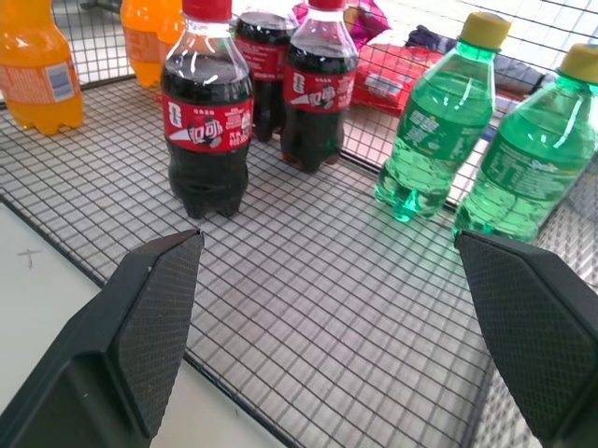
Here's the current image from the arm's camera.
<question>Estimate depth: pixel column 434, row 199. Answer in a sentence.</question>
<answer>From the lens, pixel column 434, row 199 is about 30.9 centimeters away.</answer>
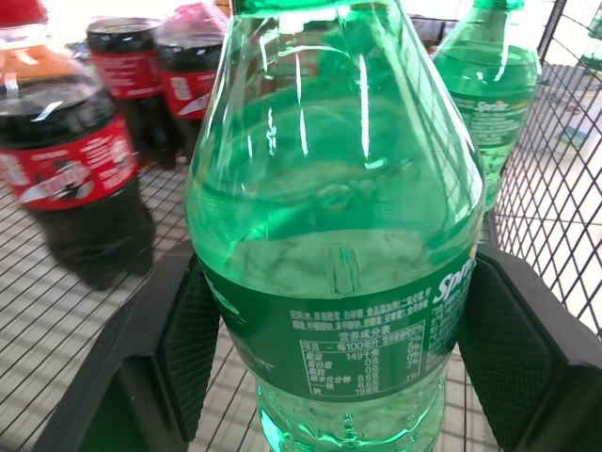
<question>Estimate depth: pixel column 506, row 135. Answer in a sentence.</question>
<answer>From the lens, pixel column 506, row 135 is about 21.0 centimeters away.</answer>
